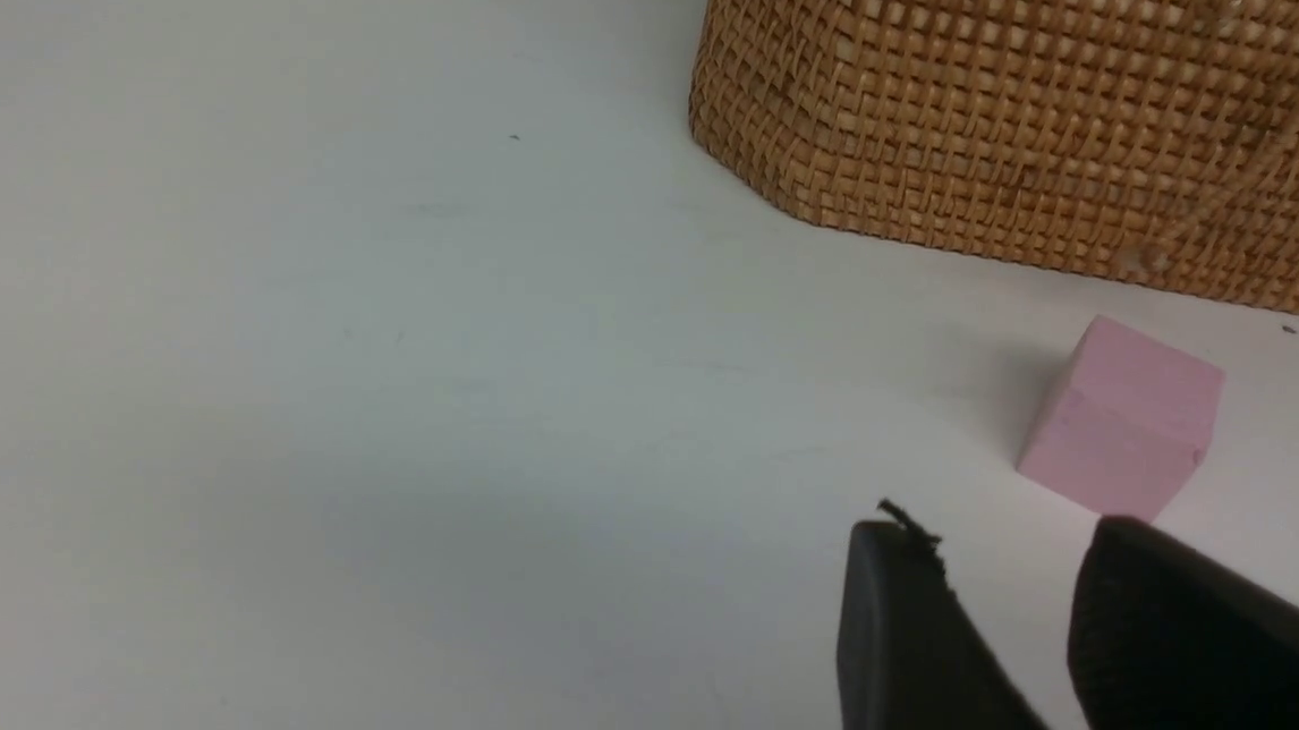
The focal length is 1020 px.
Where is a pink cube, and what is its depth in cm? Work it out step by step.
Position in the image: (1126, 418)
Edge pixels: (1086, 506), (1166, 345)
Apparent size = sqrt((1166 - 1086)^2 + (506 - 345)^2) = 180 px
True size ≈ 4.7 cm
Distance from the camera = focal length * true size / apparent size = 1020 * 4.7 / 180 = 26.6 cm
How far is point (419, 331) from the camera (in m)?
0.28
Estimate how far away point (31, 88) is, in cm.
33.0
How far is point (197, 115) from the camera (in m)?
0.33
